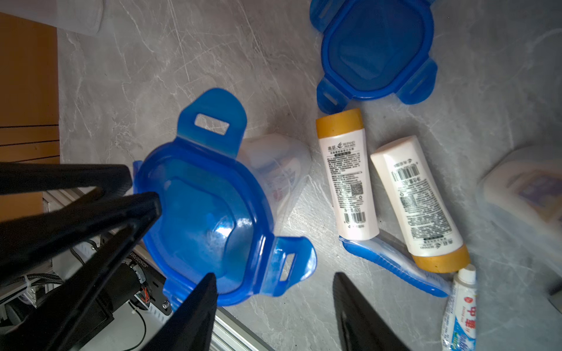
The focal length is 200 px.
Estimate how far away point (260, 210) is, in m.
0.09
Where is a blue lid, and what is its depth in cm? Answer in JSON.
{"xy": [377, 62], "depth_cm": 17.0}
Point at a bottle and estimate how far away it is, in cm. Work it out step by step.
Position in the image: (436, 245)
Opposite edges: (389, 143), (448, 272)
Apparent span = sqrt((448 - 389)**2 + (272 - 143)**2) = 142 px
True span ~ 12.1 cm
Depth = focal length * true span / apparent span = 200 * 12.1 / 142 = 17.0 cm
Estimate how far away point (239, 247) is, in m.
0.09
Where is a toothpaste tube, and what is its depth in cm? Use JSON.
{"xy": [459, 319], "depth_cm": 19.1}
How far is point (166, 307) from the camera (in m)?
0.37
